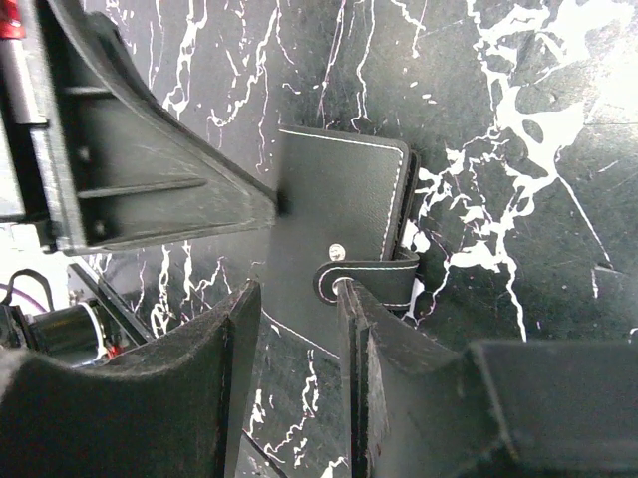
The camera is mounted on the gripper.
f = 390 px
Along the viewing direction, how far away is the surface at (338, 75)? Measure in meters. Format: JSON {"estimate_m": 0.181}
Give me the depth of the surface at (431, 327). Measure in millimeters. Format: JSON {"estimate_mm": 170}
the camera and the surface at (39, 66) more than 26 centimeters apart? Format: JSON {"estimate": false}
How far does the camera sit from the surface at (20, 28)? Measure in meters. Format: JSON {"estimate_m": 0.134}
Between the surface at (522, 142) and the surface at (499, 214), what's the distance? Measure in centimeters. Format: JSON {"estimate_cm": 2.6}
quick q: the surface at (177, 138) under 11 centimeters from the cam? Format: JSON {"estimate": false}
